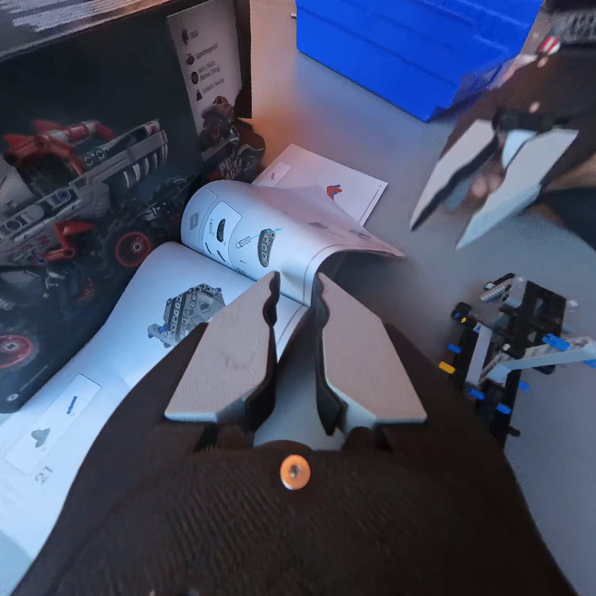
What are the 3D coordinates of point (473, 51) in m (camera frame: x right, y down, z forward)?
(0.288, -0.404, 0.410)

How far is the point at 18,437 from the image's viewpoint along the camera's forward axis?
0.500 ft

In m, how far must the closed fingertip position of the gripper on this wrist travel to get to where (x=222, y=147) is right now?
0.133

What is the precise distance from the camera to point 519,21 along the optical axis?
36.4 centimetres

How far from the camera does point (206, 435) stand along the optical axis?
0.060 metres

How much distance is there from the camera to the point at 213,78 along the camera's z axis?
165 mm

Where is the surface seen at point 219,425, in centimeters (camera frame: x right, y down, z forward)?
(-2.0, 3.2, 6.3)

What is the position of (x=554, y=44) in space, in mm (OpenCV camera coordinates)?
(469, -464, 458)

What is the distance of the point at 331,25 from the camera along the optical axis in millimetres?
363

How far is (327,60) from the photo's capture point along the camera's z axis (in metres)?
0.401

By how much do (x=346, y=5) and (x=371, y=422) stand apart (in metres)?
0.503

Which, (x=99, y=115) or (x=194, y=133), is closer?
(x=99, y=115)

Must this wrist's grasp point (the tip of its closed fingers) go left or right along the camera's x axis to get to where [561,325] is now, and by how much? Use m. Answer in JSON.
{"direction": "right", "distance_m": 0.159}

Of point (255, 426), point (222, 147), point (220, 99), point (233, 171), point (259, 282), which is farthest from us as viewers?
point (233, 171)

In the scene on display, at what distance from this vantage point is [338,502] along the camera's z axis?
46mm

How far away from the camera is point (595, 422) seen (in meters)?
0.189

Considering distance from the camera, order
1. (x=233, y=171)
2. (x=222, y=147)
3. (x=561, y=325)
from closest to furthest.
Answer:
(x=561, y=325) < (x=222, y=147) < (x=233, y=171)

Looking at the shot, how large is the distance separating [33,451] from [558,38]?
1.489ft

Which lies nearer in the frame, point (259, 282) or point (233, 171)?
point (259, 282)

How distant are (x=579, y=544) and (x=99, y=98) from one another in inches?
14.34

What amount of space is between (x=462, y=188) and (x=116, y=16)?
0.276 metres

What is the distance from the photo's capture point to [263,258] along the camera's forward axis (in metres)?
0.172

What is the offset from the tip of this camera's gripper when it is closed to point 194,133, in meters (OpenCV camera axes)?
(-0.071, -0.098, 0.021)

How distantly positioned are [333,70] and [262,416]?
20.75 inches

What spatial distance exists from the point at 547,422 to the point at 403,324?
4.79 inches

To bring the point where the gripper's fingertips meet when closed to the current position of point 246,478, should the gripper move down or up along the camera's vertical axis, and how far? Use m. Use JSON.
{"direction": "down", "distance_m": 0.050}

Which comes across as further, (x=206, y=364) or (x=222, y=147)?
(x=222, y=147)
